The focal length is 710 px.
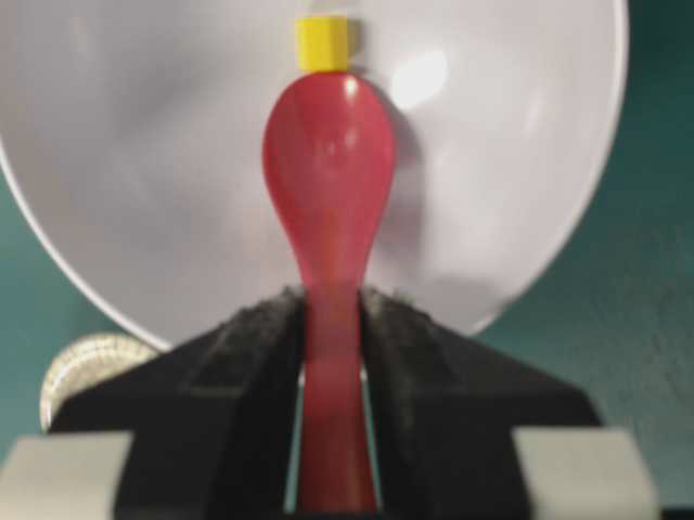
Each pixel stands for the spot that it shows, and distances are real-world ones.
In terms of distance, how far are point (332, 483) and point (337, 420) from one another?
1.4cm

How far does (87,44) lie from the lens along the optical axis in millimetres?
182

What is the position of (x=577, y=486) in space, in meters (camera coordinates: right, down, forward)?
(0.024, 0.022, 0.072)

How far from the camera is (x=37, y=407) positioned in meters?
0.281

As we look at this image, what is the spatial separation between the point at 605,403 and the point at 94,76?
0.190 metres

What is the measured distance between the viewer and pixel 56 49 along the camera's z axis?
17.7 centimetres

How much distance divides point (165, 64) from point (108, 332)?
0.111 m

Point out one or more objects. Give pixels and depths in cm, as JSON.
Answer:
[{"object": "spoon", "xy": [328, 174], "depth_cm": 18.1}]

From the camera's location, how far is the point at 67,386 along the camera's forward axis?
0.246 metres

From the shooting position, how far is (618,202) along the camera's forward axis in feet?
0.708

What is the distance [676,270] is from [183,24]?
0.540 feet

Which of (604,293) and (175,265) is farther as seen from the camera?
(604,293)

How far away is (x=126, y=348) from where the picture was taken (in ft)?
0.778

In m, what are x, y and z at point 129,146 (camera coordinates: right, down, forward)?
(-0.058, -0.034, 0.192)

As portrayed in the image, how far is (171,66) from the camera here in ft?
0.641

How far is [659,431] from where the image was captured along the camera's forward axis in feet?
0.789
